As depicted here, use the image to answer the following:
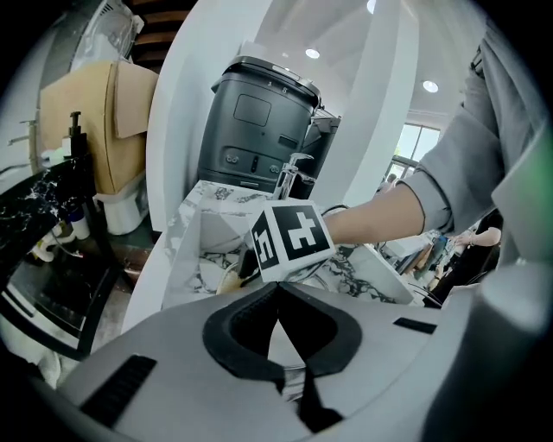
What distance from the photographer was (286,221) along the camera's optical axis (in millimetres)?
119

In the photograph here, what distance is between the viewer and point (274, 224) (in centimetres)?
11.3

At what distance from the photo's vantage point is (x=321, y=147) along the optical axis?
911 mm

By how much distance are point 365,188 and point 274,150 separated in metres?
0.51

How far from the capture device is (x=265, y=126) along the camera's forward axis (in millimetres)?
569

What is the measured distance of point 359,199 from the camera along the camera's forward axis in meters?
0.57

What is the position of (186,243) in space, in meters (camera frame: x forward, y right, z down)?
(0.166, -0.129, 0.035)

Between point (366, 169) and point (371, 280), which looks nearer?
point (371, 280)

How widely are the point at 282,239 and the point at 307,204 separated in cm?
5.6

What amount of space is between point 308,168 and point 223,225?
3.048ft

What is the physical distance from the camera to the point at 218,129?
0.53 metres

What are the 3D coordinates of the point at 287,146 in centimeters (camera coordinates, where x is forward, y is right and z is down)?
(66.7, 6.8, -40.7)

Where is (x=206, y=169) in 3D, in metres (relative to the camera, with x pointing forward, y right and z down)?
(0.616, -0.359, -0.262)

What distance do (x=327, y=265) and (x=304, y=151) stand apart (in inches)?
39.38

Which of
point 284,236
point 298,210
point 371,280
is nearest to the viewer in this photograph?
point 284,236

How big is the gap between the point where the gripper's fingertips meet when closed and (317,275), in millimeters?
334

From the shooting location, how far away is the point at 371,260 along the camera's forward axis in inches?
11.21

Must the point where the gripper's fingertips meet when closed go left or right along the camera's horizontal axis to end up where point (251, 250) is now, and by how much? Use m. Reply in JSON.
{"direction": "left", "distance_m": 0.049}

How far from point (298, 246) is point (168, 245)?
149 millimetres

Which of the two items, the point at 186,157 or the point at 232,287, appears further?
the point at 186,157

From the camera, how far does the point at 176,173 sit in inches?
24.38

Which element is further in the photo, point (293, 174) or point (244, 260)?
point (293, 174)

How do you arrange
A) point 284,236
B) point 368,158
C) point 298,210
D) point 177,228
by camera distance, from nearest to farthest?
point 284,236
point 298,210
point 177,228
point 368,158

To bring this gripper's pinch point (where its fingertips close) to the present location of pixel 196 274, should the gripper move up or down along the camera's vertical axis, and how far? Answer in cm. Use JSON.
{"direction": "down", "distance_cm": 8.0}

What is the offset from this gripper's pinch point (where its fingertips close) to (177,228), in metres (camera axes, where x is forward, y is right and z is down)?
(0.047, -0.144, -0.041)

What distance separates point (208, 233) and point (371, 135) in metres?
0.70

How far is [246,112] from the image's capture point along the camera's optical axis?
1.672 ft
